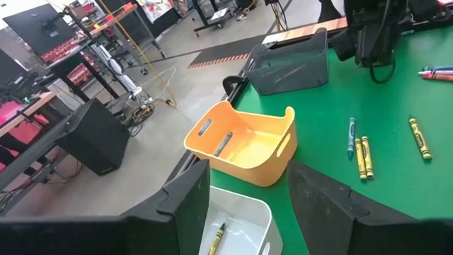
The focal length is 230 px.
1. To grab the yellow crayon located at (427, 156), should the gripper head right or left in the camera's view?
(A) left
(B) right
B
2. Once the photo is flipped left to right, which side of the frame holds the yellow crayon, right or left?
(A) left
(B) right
A
